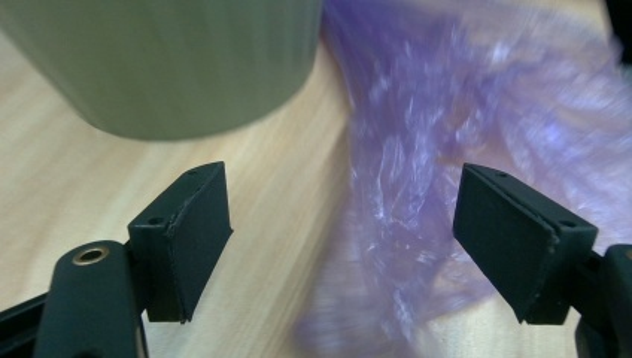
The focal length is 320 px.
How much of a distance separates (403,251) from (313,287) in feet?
0.13

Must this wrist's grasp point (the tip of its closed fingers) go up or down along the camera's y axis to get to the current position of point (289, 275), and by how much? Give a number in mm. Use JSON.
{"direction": "down", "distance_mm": 31}

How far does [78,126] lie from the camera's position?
17.7 cm

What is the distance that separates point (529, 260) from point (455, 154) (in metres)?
0.10

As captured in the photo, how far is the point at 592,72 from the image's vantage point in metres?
0.21

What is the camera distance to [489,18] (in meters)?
0.25

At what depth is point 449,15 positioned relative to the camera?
25.2 centimetres

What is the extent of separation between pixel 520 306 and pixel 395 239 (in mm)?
65

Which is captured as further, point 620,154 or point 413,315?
point 620,154

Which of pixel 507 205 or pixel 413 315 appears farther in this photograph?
pixel 413 315

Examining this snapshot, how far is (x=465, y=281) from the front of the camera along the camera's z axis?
0.427ft

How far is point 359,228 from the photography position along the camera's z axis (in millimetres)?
143

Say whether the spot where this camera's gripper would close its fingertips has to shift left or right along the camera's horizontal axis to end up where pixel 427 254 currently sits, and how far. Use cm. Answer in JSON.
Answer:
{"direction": "right", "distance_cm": 3.7}

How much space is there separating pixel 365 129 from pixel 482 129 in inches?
2.55

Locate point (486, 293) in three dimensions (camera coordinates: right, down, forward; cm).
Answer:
(6.8, 4.5, 12.8)

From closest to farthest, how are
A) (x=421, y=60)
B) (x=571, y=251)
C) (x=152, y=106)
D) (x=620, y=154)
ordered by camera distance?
(x=571, y=251), (x=152, y=106), (x=620, y=154), (x=421, y=60)

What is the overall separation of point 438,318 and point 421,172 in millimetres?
69

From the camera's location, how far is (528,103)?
0.19 meters

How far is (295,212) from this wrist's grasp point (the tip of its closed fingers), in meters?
0.04

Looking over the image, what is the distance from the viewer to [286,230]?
0.14 meters

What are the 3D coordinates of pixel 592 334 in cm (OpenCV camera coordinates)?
(5.5, 3.1, 6.4)

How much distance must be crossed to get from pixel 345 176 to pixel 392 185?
0.92 inches

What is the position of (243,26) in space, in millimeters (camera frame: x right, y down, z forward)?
(-30, -64, 134)

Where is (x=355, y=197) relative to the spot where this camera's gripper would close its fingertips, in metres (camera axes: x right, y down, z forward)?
(0.009, 0.001, 0.038)

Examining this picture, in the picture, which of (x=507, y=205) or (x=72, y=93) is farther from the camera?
(x=72, y=93)

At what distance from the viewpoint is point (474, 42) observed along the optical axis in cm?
23.0

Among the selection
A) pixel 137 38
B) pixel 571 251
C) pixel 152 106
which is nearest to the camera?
pixel 571 251
